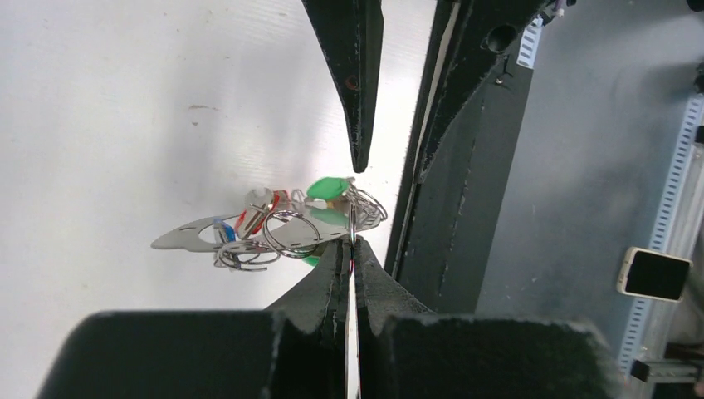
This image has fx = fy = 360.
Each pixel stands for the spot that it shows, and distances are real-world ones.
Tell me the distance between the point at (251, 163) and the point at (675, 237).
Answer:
28.7 inches
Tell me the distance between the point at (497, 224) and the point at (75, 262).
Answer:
19.1 inches
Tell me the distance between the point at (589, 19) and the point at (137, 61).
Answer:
22.5 inches
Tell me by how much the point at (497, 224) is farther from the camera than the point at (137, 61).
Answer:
6.5 inches
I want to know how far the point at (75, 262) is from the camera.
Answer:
13.2 inches
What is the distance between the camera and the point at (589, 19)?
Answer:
19.7 inches
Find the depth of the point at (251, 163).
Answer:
14.7 inches
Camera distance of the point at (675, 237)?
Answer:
24.9 inches
